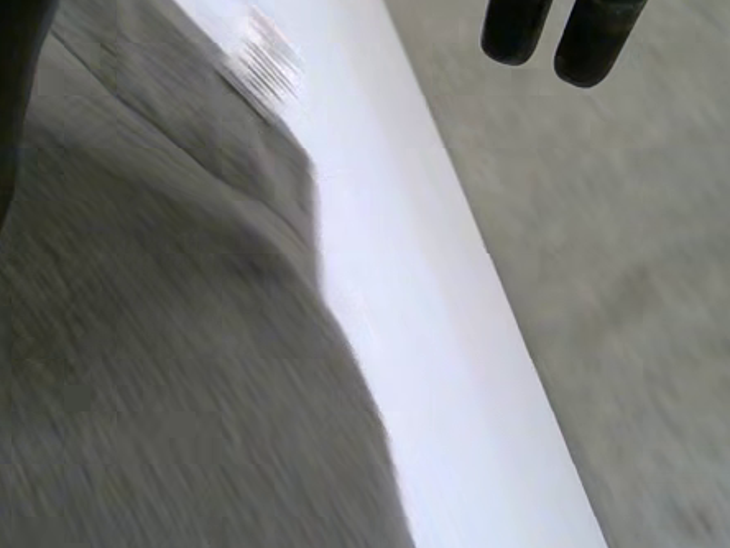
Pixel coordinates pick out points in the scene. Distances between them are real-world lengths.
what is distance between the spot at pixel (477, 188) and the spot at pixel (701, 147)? Somewhere around 19.7cm.
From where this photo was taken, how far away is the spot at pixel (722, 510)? The depth is 52.5cm.
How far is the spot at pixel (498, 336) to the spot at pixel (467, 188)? Somewhere around 17.0cm.
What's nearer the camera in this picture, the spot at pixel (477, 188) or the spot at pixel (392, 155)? It looks like the spot at pixel (392, 155) is nearer.
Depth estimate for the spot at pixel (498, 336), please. Maybe 55.5cm.
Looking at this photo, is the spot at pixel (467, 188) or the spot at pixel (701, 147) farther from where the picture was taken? The spot at pixel (467, 188), I'd say.
